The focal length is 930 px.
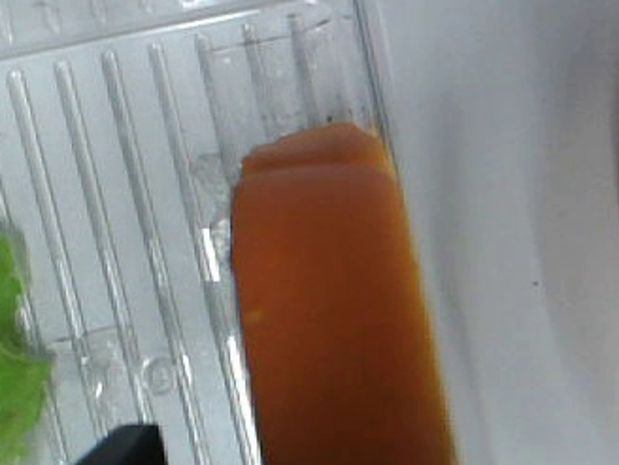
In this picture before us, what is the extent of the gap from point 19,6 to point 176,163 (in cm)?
5.0

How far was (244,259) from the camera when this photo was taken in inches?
3.71

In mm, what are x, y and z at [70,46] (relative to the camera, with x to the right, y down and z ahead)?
(-55, -43, 222)

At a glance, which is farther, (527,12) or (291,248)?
(527,12)

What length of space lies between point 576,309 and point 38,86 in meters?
0.137

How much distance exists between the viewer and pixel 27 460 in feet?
0.757

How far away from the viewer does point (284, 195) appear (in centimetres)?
9.8

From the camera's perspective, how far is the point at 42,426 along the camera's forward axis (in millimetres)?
230

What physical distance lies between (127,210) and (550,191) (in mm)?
100

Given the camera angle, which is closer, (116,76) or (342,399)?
(342,399)

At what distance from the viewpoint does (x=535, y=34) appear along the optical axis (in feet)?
0.703

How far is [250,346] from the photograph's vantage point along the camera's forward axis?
9.1cm

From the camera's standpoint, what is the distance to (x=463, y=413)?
223 mm

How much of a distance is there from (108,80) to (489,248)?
0.320 feet

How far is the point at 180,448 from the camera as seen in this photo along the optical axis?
0.228m

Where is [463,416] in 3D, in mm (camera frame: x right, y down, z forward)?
(37, 45, 223)

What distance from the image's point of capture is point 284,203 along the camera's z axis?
9.7 cm

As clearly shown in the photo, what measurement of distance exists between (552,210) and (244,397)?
0.283 feet

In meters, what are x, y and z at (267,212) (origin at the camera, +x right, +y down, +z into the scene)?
(-0.004, -0.002, 0.097)

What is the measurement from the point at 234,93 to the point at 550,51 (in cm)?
7.4

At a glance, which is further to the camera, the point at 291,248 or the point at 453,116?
the point at 453,116
